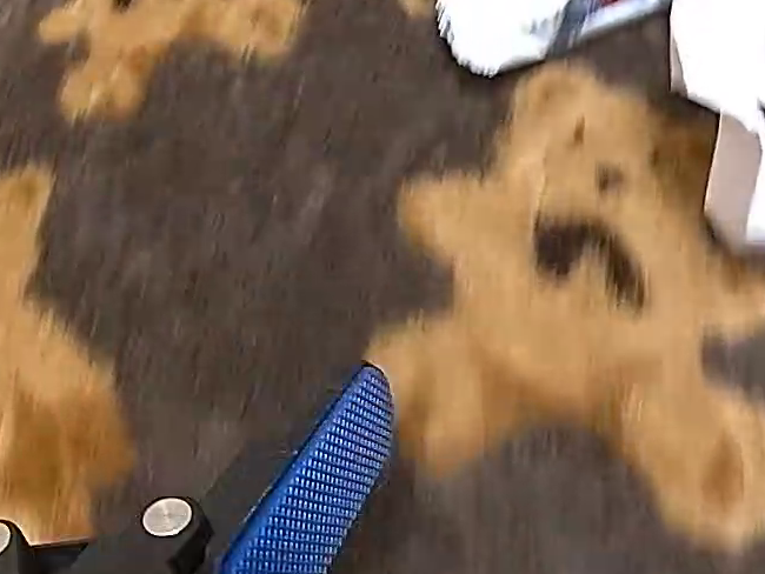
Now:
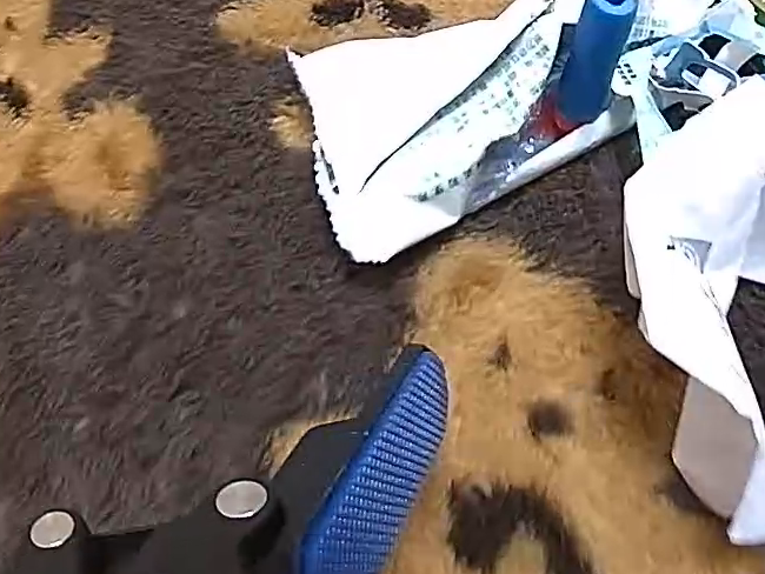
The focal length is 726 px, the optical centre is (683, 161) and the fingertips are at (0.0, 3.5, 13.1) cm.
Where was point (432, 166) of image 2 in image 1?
[529, 11]
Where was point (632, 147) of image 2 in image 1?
[671, 8]
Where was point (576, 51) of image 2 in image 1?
out of view
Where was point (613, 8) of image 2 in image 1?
out of view
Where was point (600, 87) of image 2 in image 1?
out of view
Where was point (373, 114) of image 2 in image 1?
out of view
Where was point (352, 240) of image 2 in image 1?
[469, 57]
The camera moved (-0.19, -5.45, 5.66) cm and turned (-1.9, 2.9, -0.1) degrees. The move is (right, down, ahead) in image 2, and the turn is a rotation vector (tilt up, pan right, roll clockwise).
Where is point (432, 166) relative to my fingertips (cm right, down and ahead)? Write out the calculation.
Same point in image 1: (529, 11)
Lens distortion: small
With the camera's turn undone = (529, 11) rotated by (1.9, -2.9, 0.1) degrees = (489, -17)
Disparity in y = -17 - 166 = -183 px
Pixels from centre = -17 - 161 = -178 px
Depth = (focal length * move down - pixels from centre * move ahead) / disparity = (726 * (-5.45) - (-178) * 5.66) / (-183) = (-3956.7 - (-1007.48)) / (-183) = -2949.22 / (-183) = 16.1 cm
Right of the camera ≈ -5.8 cm
Down from the camera ≈ 0.1 cm
From the fingertips = (right, down, depth) - fingertips = (-5.8, 0.1, 16.1) - (0.0, 3.5, 13.1) = (-5.8, -3.4, 3.0) cm
Between the fingers? no
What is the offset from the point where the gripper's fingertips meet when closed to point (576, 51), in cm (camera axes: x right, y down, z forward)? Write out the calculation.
Same point in image 1: out of view, so can't triangulate
Depth ≈ 15.9 cm
Right of the camera = (x - centre x) * depth / focal length = (576 - 683) * 15.9 / 726 = -2.3 cm
Down from the camera = (y - centre y) * depth / focal length = (51 - 161) * 15.9 / 726 = -2.4 cm
From the fingertips = (right, down, depth) - fingertips = (-2.3, -2.4, 15.9) - (0.0, 3.5, 13.1) = (-2.3, -5.9, 2.8) cm
Between the fingers? no
